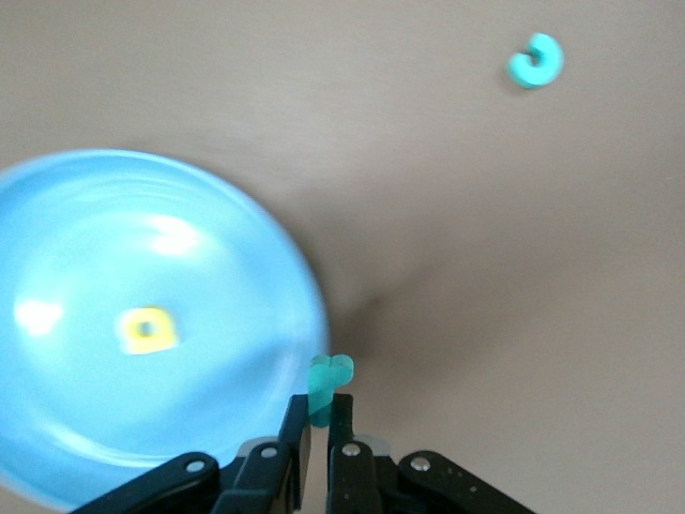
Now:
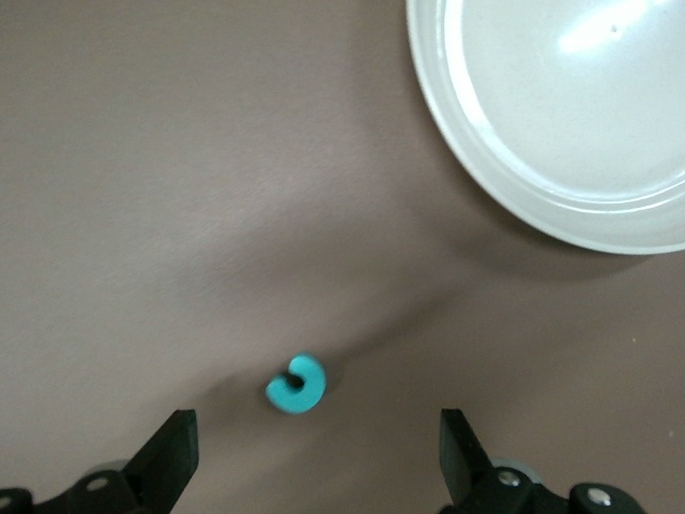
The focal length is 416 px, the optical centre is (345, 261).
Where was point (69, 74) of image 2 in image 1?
out of view
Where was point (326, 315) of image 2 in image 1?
out of view
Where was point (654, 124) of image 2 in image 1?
out of view
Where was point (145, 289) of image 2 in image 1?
out of view
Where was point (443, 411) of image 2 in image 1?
on the gripper
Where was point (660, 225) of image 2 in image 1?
out of view
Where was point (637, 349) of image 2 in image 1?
out of view
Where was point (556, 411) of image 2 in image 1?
out of view
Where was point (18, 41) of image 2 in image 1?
out of view
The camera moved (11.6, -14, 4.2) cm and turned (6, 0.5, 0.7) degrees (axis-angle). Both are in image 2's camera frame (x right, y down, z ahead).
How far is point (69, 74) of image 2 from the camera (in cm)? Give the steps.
Same point in image 1: out of view, so can't triangulate
Estimated depth ≈ 17.2 cm
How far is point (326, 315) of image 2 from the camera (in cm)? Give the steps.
Same point in image 1: out of view, so can't triangulate
Estimated depth ≈ 18.8 cm
